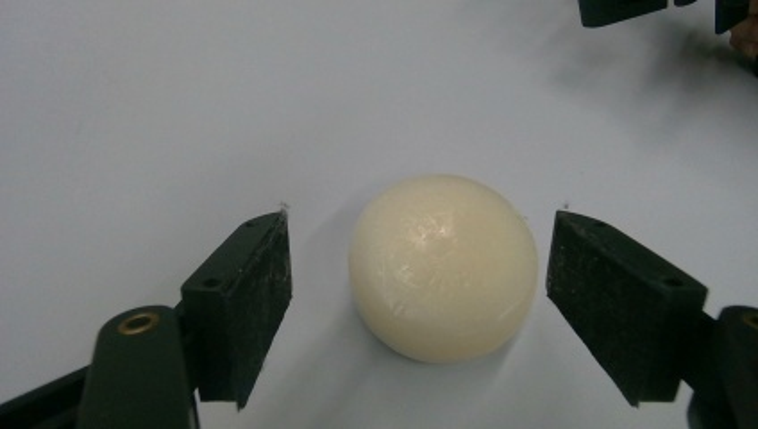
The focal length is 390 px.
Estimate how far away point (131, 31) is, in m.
0.237
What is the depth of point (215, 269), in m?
0.072
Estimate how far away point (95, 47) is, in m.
0.227
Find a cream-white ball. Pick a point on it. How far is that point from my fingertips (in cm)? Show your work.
Where the fingertips would meet: pixel (412, 240), depth ≈ 11.4 cm
Cream-white ball: pixel (444, 254), depth ≈ 12.6 cm
Forward = object depth - fingertip depth = 12.6 - 11.4 = 1.2 cm
Right of the fingertips ≈ 1.1 cm
Down from the fingertips ≈ 0.5 cm
Straight-line distance = √(forward² + right² + down²) = √(1.2² + 1.1² + 0.5²) = 1.7 cm
